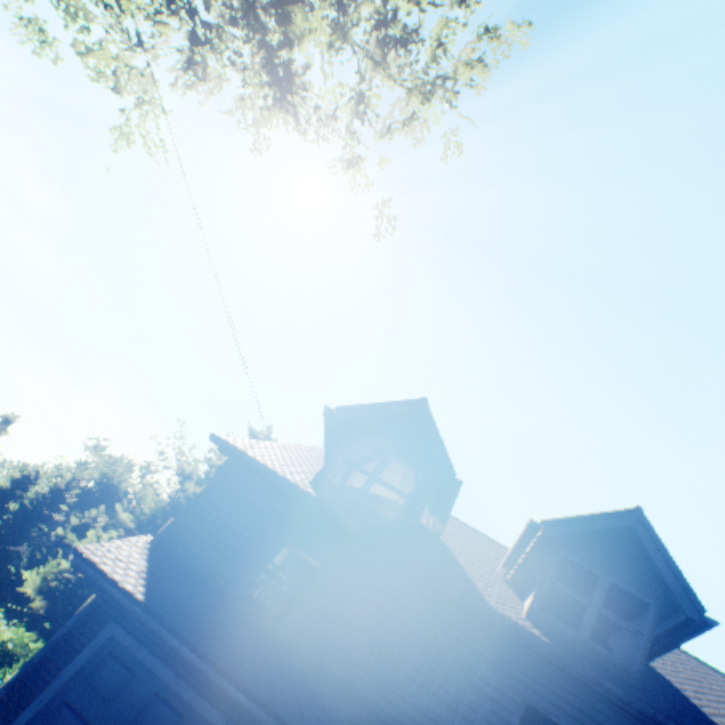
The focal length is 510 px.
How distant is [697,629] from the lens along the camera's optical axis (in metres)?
8.81

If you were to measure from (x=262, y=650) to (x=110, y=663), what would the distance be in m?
2.65

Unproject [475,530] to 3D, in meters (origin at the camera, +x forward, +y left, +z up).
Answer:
(15.41, -3.50, -5.36)

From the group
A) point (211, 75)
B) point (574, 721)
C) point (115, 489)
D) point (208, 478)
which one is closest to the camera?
point (574, 721)

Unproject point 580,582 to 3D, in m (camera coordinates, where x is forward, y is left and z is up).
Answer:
(11.88, -5.27, -5.40)

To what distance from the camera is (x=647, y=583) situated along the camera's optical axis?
967 cm

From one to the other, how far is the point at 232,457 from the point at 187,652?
14.2 feet

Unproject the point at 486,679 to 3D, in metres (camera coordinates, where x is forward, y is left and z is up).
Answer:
(8.08, -2.10, -5.41)

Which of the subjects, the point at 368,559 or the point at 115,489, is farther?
the point at 115,489

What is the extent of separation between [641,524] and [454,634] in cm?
450

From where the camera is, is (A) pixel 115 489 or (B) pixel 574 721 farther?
(A) pixel 115 489

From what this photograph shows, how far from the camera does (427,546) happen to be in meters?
10.6

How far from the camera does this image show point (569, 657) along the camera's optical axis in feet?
26.3

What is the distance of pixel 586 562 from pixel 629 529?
126cm

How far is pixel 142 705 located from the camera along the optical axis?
7.56 metres

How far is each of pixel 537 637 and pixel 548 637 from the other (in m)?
0.51

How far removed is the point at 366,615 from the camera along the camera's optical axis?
873 centimetres

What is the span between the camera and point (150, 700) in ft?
25.0

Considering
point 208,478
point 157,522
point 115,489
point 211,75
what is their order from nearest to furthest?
1. point 211,75
2. point 157,522
3. point 208,478
4. point 115,489

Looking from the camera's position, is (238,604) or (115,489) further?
(115,489)

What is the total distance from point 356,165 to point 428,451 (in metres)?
6.53

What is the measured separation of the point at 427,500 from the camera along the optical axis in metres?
12.3

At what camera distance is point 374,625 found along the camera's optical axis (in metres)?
8.62
